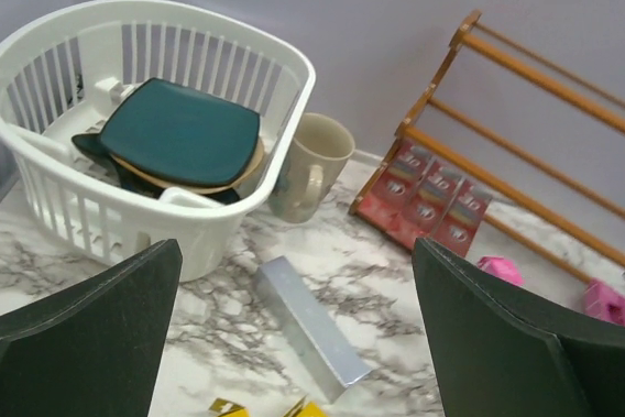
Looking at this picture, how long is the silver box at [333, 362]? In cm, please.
16.5
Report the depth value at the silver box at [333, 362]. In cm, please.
45.5
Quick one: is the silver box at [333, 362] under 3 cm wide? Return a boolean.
false
